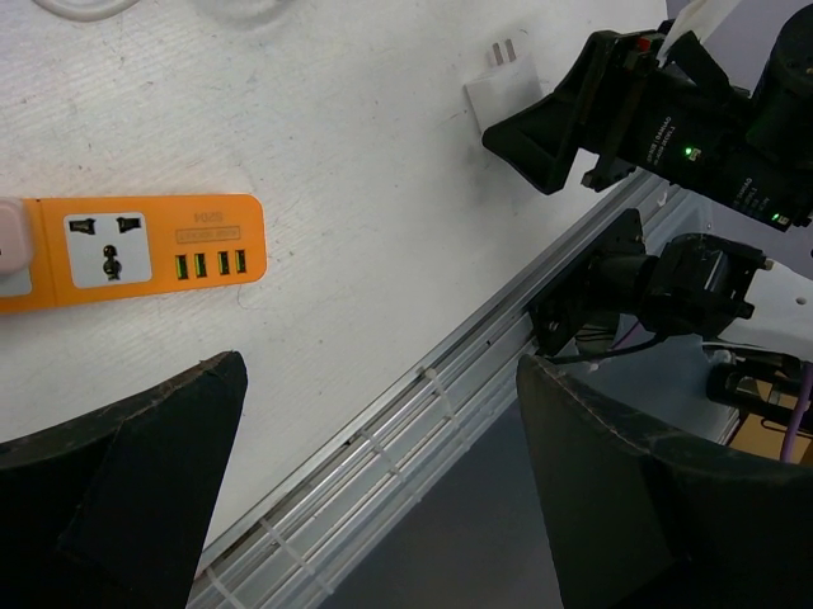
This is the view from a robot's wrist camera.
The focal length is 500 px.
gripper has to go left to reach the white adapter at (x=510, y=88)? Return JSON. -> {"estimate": false}
